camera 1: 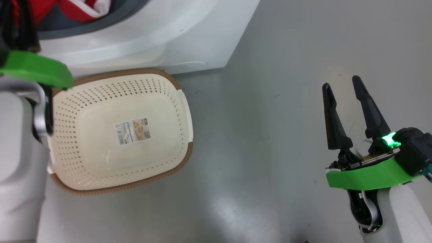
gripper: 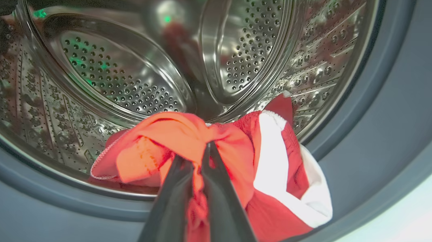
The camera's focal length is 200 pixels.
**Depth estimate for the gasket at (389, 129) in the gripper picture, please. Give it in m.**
0.114

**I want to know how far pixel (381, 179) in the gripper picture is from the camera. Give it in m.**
0.115

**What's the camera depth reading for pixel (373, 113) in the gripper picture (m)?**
0.123

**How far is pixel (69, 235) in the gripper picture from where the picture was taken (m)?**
0.137

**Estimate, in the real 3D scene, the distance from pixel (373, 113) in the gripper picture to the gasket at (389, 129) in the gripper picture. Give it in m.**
0.014

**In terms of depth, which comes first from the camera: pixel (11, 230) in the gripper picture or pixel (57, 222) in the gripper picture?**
pixel (11, 230) in the gripper picture

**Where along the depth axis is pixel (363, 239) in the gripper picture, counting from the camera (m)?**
0.155

